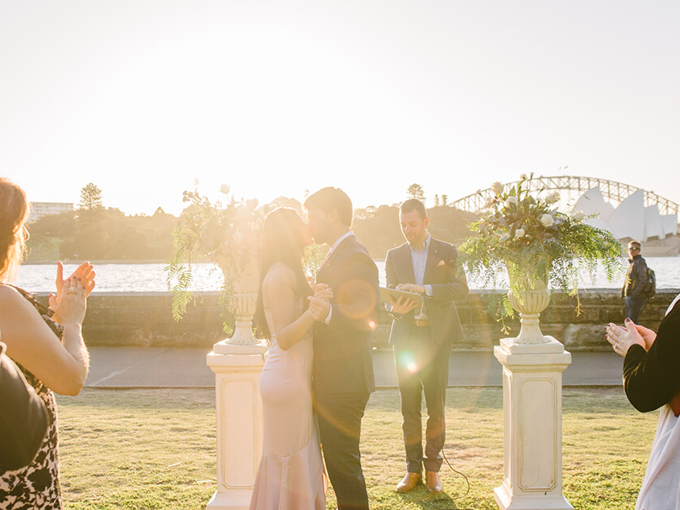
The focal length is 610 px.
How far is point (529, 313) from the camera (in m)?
3.86
